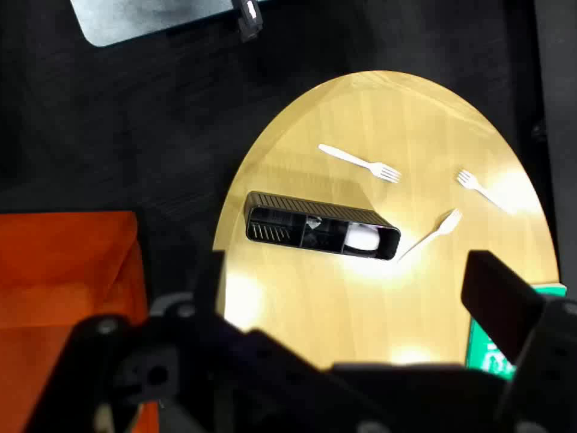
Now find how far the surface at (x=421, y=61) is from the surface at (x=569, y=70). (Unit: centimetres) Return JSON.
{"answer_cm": 37.6}
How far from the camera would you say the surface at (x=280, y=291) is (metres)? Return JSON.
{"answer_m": 0.882}
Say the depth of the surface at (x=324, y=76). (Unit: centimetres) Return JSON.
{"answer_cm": 129.5}
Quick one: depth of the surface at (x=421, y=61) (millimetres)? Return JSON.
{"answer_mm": 1334}
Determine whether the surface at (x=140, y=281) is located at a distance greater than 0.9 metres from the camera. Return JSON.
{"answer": true}
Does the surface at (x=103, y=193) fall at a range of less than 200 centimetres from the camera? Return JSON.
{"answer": true}
